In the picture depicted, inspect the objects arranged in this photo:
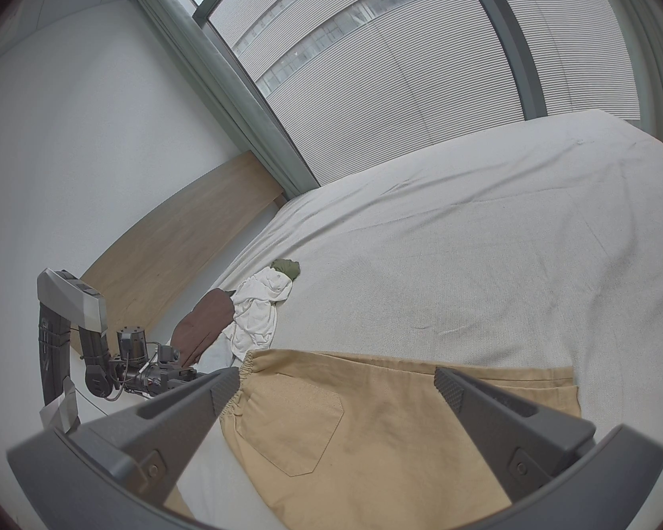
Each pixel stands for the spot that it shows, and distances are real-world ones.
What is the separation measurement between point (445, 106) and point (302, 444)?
4.381 feet

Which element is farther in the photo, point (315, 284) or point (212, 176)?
point (212, 176)

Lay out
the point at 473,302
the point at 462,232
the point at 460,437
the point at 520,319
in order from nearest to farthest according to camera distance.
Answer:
the point at 460,437 → the point at 520,319 → the point at 473,302 → the point at 462,232

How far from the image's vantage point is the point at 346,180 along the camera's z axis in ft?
3.571

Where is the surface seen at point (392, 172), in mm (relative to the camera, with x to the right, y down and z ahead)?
(257, -393, 812)

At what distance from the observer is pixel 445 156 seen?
66.8 cm

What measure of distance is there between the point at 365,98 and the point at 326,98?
0.759ft

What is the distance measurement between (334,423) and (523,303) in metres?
0.286

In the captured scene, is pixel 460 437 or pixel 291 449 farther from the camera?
pixel 291 449

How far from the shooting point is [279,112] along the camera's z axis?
3.740 ft

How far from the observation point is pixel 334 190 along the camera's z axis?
3.406 ft

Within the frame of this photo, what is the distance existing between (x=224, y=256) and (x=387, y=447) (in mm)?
1156

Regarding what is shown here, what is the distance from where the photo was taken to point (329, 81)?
0.917 meters

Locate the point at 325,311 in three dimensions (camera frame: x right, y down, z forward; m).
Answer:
(-0.013, 0.092, 0.409)

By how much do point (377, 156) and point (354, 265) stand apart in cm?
94.9

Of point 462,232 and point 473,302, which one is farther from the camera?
point 462,232

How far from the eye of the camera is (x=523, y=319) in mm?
186

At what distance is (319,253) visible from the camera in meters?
0.601

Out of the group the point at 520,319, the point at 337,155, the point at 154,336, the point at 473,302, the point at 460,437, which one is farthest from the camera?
the point at 337,155

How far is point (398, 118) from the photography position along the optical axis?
3.075 ft

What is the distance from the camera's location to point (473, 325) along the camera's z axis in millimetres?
223

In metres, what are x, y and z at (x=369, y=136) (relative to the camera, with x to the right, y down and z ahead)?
(0.215, -0.739, 1.063)

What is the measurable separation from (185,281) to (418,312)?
103.0 cm
